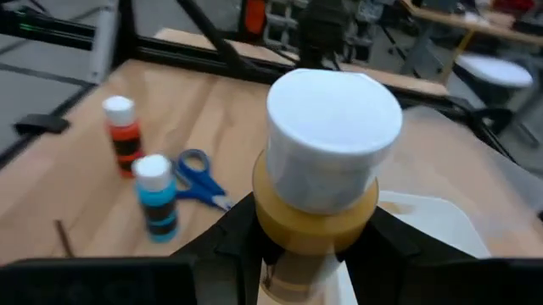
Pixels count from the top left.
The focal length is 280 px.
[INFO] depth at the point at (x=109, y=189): 0.317 m
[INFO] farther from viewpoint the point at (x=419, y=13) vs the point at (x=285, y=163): the point at (x=419, y=13)
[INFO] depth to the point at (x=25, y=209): 0.281 m
